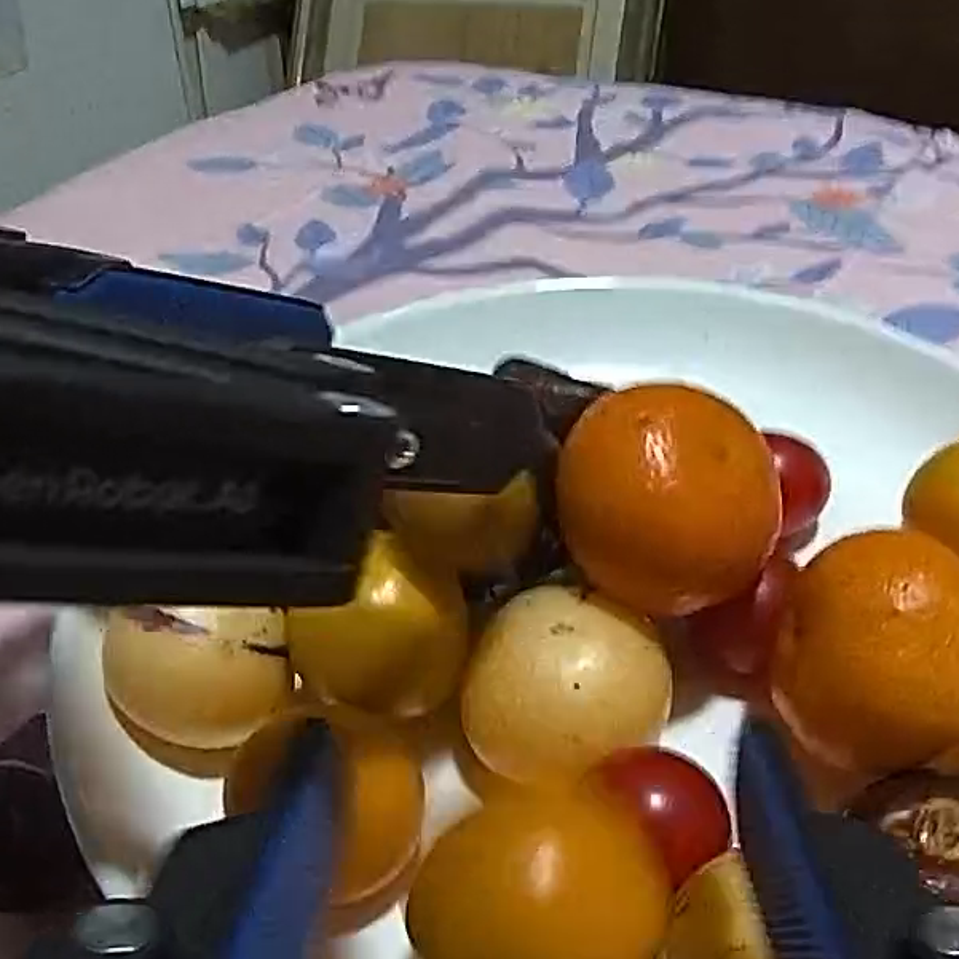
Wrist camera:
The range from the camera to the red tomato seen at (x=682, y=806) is 16.0 cm.
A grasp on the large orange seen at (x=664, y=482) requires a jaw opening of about 4.2 cm.
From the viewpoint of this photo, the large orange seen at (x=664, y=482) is 18.0 cm away.
